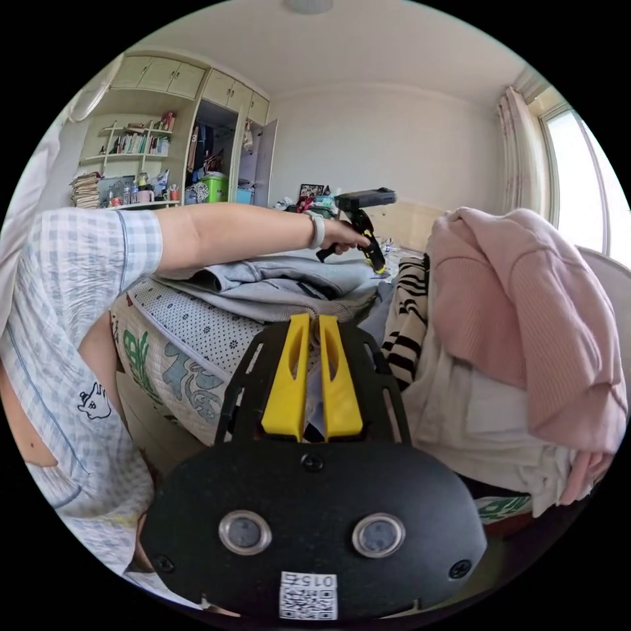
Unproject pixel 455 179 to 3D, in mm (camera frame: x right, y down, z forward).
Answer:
(1859, -1867, 1612)

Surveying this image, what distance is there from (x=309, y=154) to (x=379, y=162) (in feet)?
3.377

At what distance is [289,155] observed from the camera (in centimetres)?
217.7

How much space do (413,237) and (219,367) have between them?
2.601 metres

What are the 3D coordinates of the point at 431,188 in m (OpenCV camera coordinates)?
(1.519, -1.737, 1.801)

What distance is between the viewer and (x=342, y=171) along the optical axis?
6.875 ft

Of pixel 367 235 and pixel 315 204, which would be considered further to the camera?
pixel 315 204

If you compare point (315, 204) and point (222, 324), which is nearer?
point (222, 324)

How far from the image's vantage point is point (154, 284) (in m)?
0.330

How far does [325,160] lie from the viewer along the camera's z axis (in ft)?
6.845

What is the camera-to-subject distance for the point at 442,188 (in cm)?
174.9

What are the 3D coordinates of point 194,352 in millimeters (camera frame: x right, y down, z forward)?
(-181, 49, 238)

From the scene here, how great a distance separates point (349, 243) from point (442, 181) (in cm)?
268.2

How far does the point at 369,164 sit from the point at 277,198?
4.818ft

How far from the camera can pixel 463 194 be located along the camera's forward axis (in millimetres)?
1655

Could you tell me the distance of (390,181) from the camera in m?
1.959

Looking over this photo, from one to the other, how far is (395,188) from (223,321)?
270.5 centimetres

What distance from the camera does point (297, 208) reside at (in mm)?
2189

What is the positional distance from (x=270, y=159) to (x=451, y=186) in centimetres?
271.8

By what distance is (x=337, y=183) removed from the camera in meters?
2.180
